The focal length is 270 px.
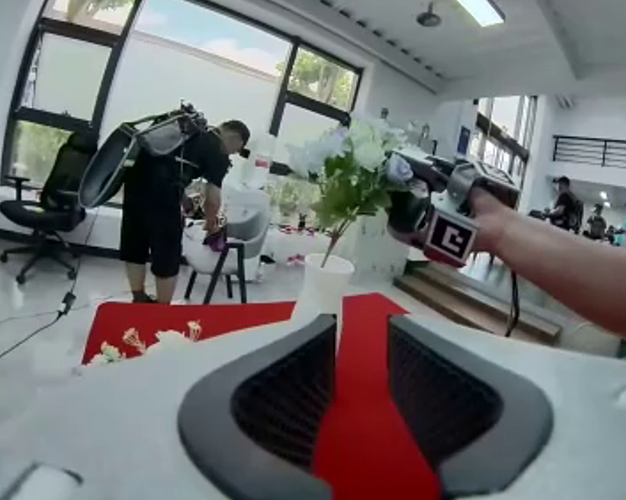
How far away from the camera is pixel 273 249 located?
278.1 cm

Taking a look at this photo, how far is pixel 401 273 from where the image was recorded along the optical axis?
3.443m

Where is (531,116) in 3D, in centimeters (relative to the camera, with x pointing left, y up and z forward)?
(-369.4, 215.5, 321.2)

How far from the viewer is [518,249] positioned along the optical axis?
24.2cm

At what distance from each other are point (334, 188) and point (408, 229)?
0.355ft

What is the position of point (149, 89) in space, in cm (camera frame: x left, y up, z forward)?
(167.8, 144.8, 220.9)

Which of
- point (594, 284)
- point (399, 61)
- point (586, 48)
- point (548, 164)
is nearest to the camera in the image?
point (594, 284)

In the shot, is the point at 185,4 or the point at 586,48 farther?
the point at 185,4

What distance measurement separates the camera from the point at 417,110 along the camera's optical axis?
3.133 meters

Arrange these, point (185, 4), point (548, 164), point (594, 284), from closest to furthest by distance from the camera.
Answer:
point (594, 284) < point (185, 4) < point (548, 164)

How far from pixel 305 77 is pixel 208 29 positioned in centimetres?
120.9

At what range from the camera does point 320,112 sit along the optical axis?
2.965 meters

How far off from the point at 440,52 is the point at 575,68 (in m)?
1.567

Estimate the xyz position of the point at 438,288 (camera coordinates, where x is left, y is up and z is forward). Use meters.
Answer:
(-1.488, -0.513, 3.057)

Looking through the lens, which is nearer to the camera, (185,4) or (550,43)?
(550,43)

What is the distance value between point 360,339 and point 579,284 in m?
0.519

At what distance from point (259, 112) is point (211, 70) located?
0.683 m

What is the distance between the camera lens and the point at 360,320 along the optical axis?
30.05 inches

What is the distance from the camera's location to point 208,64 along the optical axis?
2.327m

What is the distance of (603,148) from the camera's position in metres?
2.526

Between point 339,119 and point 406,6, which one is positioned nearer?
point 406,6

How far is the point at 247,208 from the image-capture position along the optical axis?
2.351 meters

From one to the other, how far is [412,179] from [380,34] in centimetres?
321.2
